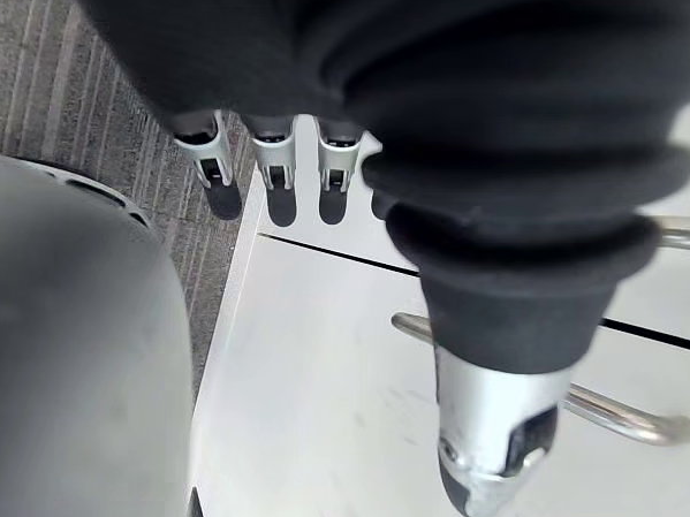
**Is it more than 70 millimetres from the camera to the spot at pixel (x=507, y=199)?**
no

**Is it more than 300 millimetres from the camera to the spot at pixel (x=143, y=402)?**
no

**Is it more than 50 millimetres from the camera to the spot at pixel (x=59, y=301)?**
yes

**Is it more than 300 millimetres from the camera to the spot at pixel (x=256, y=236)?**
yes

